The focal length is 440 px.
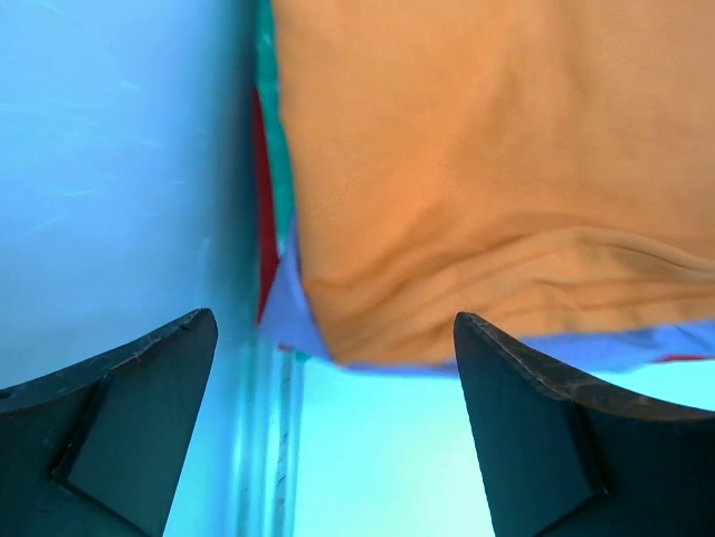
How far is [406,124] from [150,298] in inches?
5.94

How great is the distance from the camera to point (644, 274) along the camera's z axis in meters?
0.236

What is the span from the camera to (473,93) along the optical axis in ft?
0.747

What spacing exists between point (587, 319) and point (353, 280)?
0.427ft

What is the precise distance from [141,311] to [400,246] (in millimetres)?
127

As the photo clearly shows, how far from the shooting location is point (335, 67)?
0.708ft

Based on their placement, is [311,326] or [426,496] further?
[426,496]

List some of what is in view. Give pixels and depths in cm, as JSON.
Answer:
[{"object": "green garment", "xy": [268, 134], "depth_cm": 27.9}]

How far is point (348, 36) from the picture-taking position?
0.214 meters

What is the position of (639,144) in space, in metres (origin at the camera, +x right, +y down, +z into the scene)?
(0.164, -0.072, 0.244)

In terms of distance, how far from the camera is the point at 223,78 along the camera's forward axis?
26.6cm

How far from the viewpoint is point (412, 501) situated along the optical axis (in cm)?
36.7

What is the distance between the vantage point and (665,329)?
23.5 centimetres

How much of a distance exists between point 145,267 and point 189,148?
0.234ft

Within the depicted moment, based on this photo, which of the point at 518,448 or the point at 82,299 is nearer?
the point at 518,448

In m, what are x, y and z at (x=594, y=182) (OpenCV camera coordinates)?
(0.138, -0.050, 0.244)

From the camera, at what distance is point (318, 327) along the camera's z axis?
0.232m
